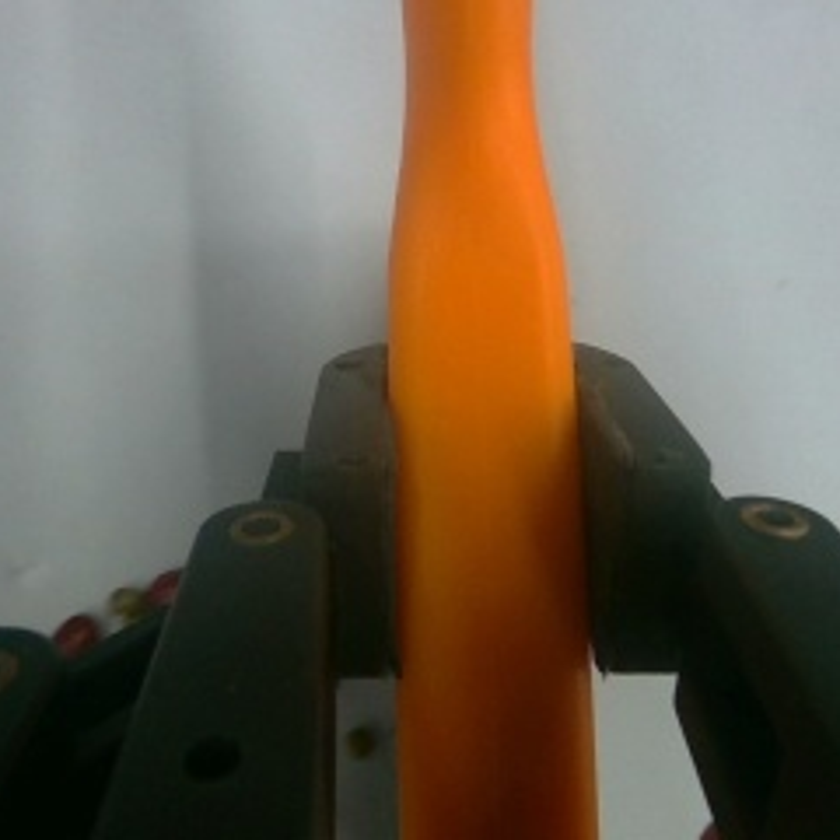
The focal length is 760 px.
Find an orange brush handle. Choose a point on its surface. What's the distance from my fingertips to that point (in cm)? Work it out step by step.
Where the fingertips would meet: pixel (475, 464), depth ≈ 11.2 cm
Orange brush handle: pixel (495, 666), depth ≈ 8.1 cm
Forward = object depth - fingertip depth = 8.1 - 11.2 = -3.1 cm
Right of the fingertips ≈ 0.0 cm
Down from the fingertips ≈ 2.0 cm
Distance = √(forward² + right² + down²) = √((-3.1)² + 0.0² + 2.0²) = 3.7 cm
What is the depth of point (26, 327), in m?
0.124
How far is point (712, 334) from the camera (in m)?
0.190
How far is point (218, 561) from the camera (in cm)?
6.8
